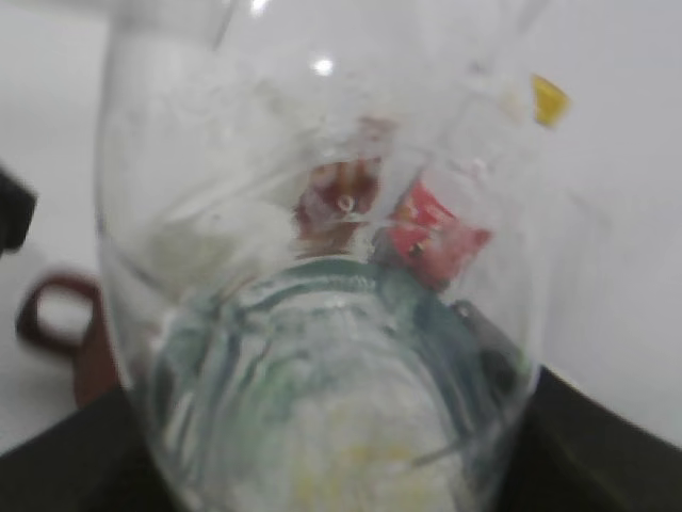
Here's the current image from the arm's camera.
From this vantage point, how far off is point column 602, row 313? Point column 602, row 313 sits about 38.8 centimeters away.
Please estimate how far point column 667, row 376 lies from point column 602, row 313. About 5.7 centimeters.
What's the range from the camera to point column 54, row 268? 30.4 centimeters, roughly.
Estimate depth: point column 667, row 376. It's 36.0 centimeters away.
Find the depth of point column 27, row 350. It's 26.7 centimeters away.
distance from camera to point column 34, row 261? Close to 30.1 centimeters.
